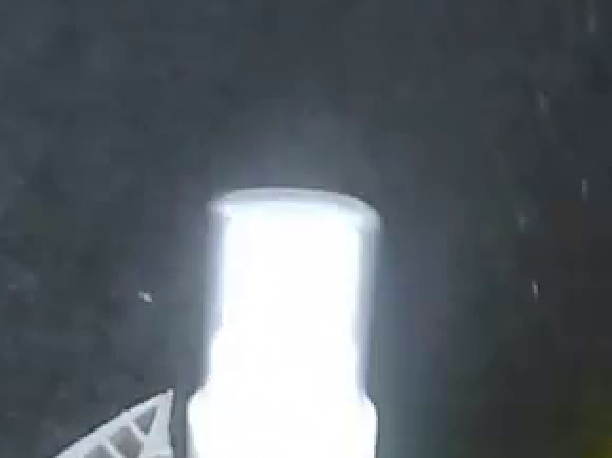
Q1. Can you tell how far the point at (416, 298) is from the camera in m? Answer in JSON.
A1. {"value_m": 0.117}

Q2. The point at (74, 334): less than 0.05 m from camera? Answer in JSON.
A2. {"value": false}

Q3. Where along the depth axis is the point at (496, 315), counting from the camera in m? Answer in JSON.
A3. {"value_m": 0.117}

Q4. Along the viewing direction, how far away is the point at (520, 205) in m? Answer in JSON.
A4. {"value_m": 0.114}

